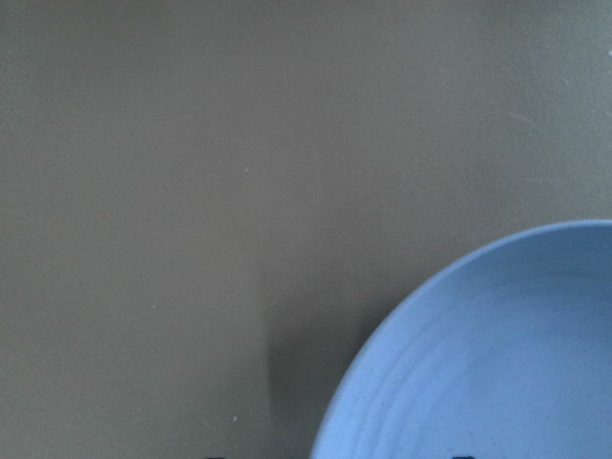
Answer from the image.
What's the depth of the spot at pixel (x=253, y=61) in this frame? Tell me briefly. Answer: It's 18.8 centimetres away.
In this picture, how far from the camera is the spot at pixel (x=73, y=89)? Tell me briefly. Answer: Somewhere near 18.1 centimetres.
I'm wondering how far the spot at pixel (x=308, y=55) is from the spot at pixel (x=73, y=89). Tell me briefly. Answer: 9.8 centimetres or so.
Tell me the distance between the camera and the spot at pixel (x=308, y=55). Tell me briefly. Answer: 19.0 centimetres or so.
